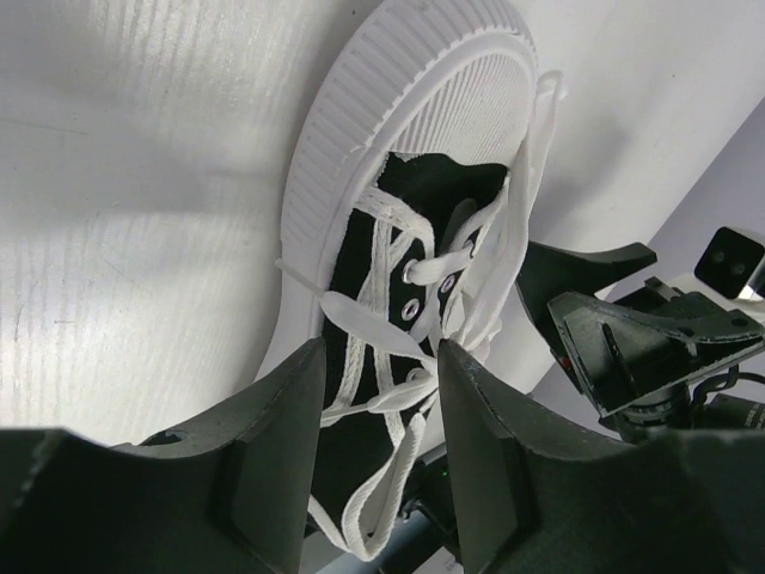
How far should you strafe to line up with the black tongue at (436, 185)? Right: 18 mm.
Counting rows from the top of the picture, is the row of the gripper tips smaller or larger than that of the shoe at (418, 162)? Larger.
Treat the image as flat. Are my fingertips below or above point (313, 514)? Above.
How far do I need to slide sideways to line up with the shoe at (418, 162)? Right: 12 mm.
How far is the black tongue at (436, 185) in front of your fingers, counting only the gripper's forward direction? Approx. 44 mm.
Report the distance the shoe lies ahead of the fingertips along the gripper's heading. Approx. 39 mm.
